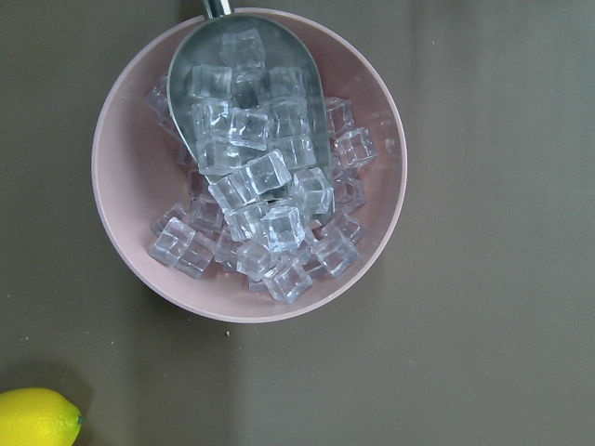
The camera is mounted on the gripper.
how far away is the metal scoop near (x=280, y=45) from the camera in this shot
(in centimeters) 27.4 cm.
How far does the pink bowl near (x=117, y=224) lie from the point of view of this shot? (in centimeters) 28.2 cm.
What's the camera's distance to point (x=579, y=372)? (in centimeters) 37.3 cm.
I want to know how far the pink bowl near (x=117, y=224) is from the metal scoop near (x=280, y=45). (in centimeters) 15.6 cm.
